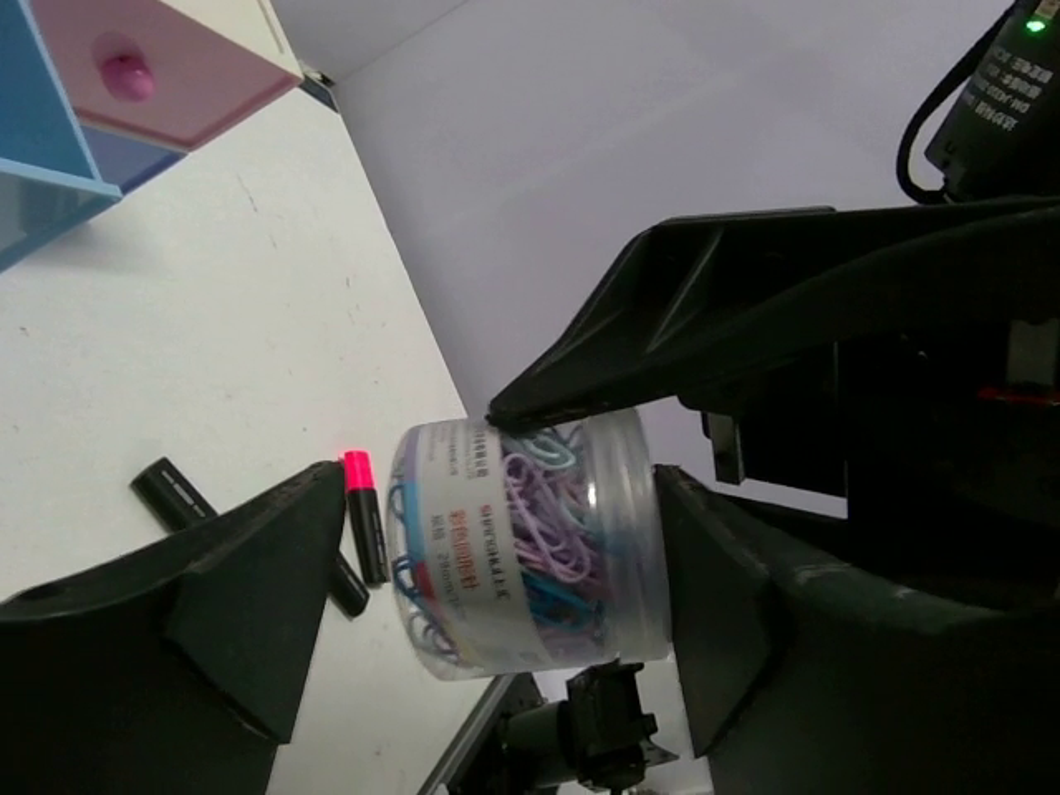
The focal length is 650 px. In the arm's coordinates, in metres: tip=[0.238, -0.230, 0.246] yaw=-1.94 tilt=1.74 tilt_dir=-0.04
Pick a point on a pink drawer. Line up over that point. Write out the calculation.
Pink drawer: pixel (158, 68)
Where the gripper would land: (494, 476)
Gap right in the image ≈ -0.142 m
Gap up in the image ≈ 0.195 m
Image right, in the arm's axes = (cos(yaw), sin(yaw)) = (cos(-1.94), sin(-1.94)) = (-0.361, -0.933)
Image up, in the arm's axes = (-sin(yaw), cos(yaw)) = (0.933, -0.361)
Move = gap right × image right + gap up × image up = -0.142 × (-0.361, -0.933) + 0.195 × (0.933, -0.361) = (0.233, 0.062) m
New position = tip + move = (0.238, -0.230) + (0.233, 0.062) = (0.471, -0.168) m
Length of the move = √(0.233² + 0.062²) = 0.241 m
Lined up already (within 0.02 m)? 0.241 ≥ 0.02, so no
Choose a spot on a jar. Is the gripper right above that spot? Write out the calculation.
Jar: pixel (530, 549)
Where the gripper would land: (494, 476)
Gap right in the image ≈ 0.002 m
Gap up in the image ≈ -0.026 m
Image right, in the arm's axes = (cos(yaw), sin(yaw)) = (cos(-1.94), sin(-1.94)) = (-0.361, -0.933)
Image up, in the arm's axes = (-sin(yaw), cos(yaw)) = (0.933, -0.361)
Move = gap right × image right + gap up × image up = 0.002 × (-0.361, -0.933) + (-0.026) × (0.933, -0.361) = (-0.025, 0.008) m
New position = tip + move = (0.238, -0.230) + (-0.025, 0.008) = (0.213, -0.222) m
Length of the move = √((-0.025)² + 0.008²) = 0.026 m
Lined up (within 0.02 m)? 0.026 ≥ 0.02, so no
